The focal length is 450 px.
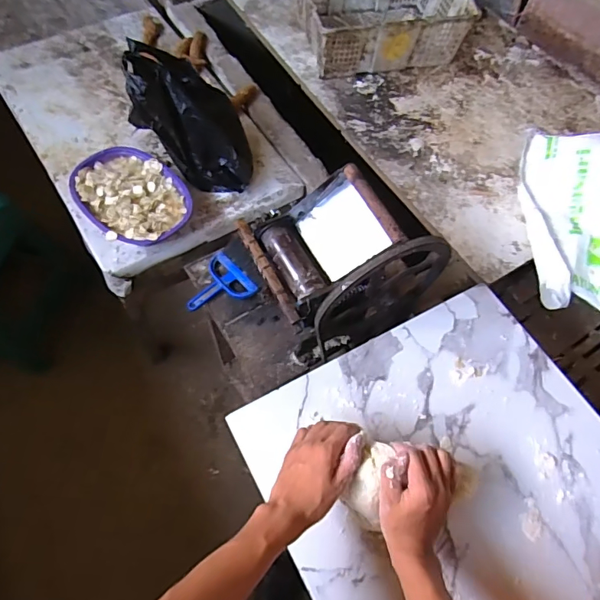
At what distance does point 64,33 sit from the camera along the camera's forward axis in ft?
4.865

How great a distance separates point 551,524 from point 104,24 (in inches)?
71.46

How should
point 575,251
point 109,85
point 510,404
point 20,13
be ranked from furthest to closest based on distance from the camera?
point 20,13, point 109,85, point 575,251, point 510,404

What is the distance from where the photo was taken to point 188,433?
157.8 centimetres

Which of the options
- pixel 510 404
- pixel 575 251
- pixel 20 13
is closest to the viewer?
pixel 510 404

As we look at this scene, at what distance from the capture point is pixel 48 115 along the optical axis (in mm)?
1279

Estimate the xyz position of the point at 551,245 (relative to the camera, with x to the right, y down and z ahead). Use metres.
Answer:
(0.566, -0.123, 1.024)

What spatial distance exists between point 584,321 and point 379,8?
1.184m

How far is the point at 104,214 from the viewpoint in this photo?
106.1 centimetres

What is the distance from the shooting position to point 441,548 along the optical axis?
1.954ft

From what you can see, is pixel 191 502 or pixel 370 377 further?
pixel 191 502

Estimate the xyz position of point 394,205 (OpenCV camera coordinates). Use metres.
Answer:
(0.261, -0.261, 1.254)

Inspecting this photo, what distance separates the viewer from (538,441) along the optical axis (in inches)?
26.33

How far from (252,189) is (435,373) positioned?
2.340 ft

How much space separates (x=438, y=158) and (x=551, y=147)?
0.897 ft

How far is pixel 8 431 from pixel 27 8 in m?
1.424

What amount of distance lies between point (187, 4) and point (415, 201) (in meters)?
1.098

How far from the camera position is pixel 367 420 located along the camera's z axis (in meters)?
0.676

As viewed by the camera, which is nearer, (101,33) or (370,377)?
(370,377)

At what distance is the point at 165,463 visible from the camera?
155.7 centimetres

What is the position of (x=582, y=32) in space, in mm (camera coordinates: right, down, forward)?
(880, -832, 1415)

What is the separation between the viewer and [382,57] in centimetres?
133.3

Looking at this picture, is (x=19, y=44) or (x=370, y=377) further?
(x=19, y=44)
